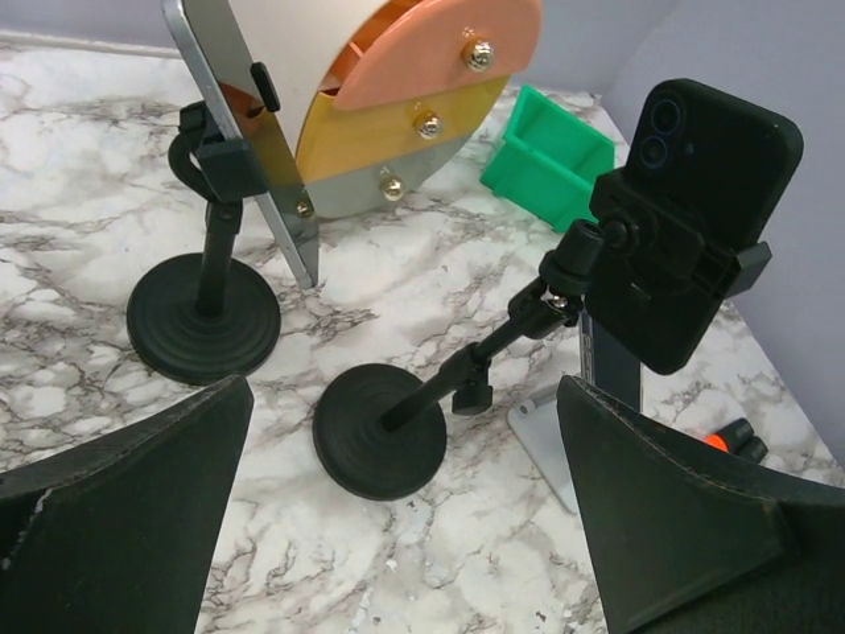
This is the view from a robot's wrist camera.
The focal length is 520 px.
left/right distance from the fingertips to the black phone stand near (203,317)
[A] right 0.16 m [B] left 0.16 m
[B] left 0.16 m
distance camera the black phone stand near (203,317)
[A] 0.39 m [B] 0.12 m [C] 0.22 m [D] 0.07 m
[A] 0.39 m
